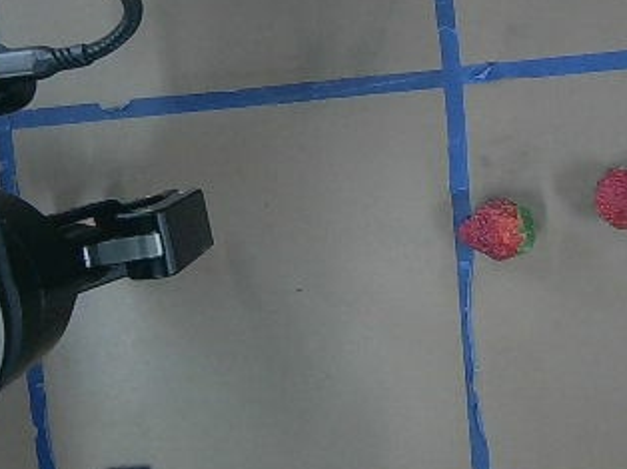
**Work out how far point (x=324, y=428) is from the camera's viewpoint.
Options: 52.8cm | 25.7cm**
52.8cm

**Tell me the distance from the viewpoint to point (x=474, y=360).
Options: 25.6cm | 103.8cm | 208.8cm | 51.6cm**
51.6cm

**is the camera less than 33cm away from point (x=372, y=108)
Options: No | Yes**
No

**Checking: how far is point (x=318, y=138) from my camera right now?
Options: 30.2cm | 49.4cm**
49.4cm

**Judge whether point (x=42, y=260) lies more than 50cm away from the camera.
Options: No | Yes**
No

